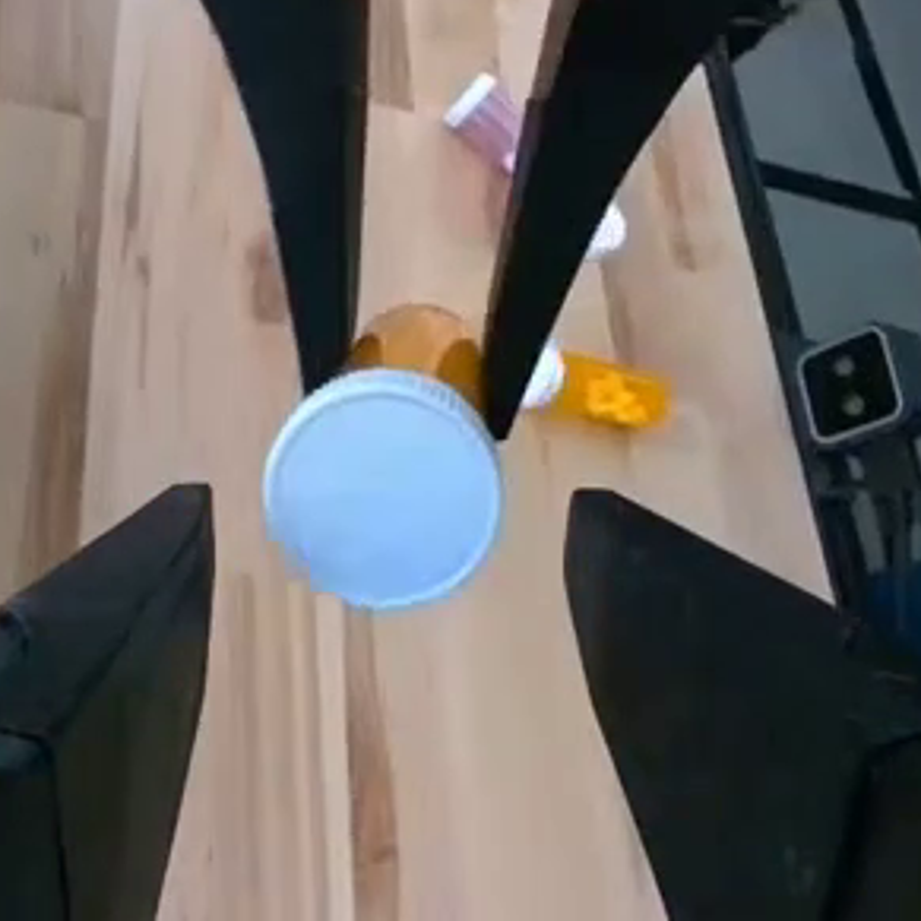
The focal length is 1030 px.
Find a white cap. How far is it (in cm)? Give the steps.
Pixel: (384, 463)
Endpoints: (382, 368), (382, 606)
Apparent span = 606 - 368 = 238 px
Physical span ~ 2.6 cm
Depth = focal length * physical span / apparent span = 1030 * 2.6 / 238 = 11.3 cm
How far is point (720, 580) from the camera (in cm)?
8.2
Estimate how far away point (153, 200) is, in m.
0.38
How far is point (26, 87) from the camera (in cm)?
37.8
